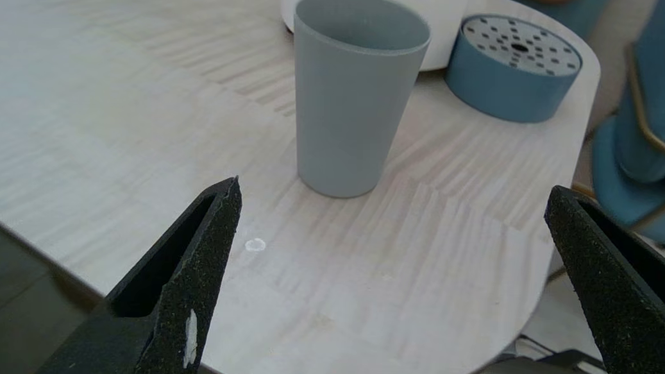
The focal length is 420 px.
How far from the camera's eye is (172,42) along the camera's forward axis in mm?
466

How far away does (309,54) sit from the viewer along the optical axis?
0.244m

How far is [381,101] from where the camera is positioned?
251 millimetres

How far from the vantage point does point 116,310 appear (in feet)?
0.277

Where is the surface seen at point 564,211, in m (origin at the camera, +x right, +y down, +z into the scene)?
(0.068, 0.007, 0.117)

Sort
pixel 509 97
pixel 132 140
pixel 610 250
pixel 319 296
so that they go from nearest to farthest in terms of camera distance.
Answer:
pixel 610 250 < pixel 319 296 < pixel 132 140 < pixel 509 97

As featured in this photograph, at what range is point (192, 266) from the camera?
0.325ft

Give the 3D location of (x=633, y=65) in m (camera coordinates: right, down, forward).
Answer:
(0.676, -0.272, 0.902)

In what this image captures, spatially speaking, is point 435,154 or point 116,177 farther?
point 435,154

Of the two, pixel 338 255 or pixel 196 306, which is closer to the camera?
pixel 196 306

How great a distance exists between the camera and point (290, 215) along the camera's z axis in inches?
11.67

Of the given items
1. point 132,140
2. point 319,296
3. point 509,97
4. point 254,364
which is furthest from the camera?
point 509,97

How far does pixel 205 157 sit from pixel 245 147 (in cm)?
3.3

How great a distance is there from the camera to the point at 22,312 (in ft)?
3.424

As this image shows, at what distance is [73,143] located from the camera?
332 mm

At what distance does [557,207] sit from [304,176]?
0.704 feet

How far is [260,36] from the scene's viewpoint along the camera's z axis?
496mm

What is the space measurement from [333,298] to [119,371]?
188mm

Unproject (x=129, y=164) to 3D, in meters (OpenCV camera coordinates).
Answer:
(-0.149, -0.016, 0.319)

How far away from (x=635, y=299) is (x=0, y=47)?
1.759ft

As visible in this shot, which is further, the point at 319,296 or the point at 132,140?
the point at 132,140

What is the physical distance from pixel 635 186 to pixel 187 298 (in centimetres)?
106.3

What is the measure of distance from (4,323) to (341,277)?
3.694ft
